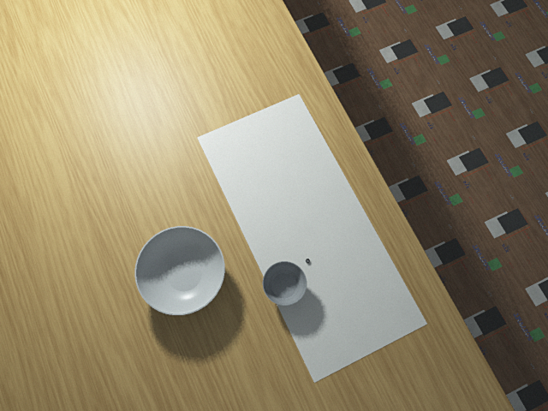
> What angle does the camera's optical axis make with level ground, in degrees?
73
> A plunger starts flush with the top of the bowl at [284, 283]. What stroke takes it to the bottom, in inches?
1.6
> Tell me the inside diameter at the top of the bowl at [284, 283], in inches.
3.8
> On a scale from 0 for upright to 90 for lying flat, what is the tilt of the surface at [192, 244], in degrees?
49
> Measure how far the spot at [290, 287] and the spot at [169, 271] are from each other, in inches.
11.3
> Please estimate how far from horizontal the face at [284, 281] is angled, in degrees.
0
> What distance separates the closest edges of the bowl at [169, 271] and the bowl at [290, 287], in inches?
3.4
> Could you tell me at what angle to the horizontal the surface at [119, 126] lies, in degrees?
0
